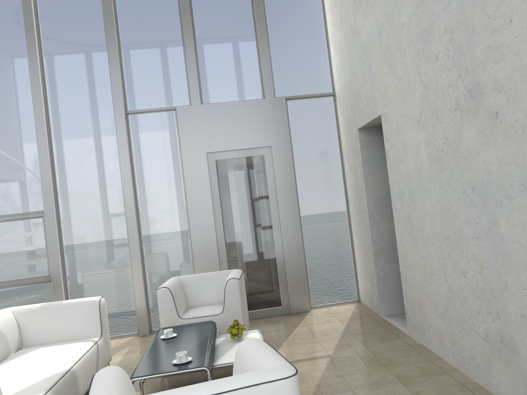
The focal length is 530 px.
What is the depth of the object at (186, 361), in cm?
354.6
